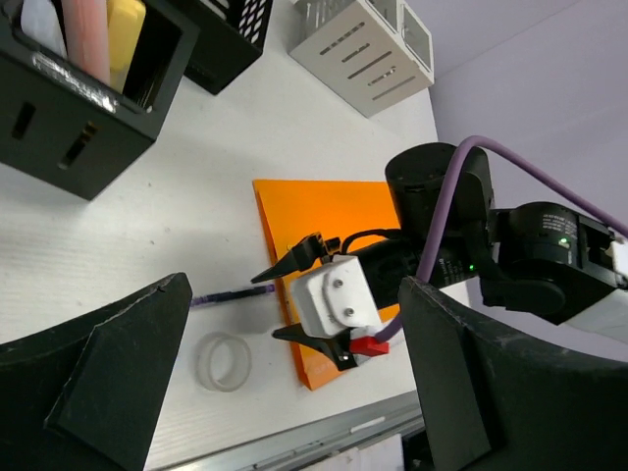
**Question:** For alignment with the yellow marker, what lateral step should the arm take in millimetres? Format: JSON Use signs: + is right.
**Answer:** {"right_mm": -107}

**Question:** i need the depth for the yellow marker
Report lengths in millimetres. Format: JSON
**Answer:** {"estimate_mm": 242}

